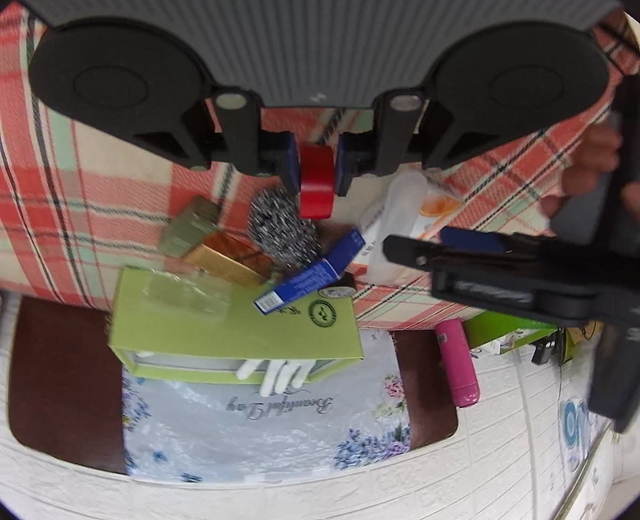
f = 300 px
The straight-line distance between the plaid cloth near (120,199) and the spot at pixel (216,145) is 169 mm.
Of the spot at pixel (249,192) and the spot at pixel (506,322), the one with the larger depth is the spot at pixel (506,322).
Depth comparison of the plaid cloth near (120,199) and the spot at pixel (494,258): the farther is the plaid cloth near (120,199).
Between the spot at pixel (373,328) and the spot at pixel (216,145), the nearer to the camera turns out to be the spot at pixel (216,145).
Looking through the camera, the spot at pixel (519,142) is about 188 mm away.
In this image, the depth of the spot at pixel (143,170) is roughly 180 mm.
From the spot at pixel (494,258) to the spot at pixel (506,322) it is 511 mm.
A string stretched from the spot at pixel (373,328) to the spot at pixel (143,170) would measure 465 mm.
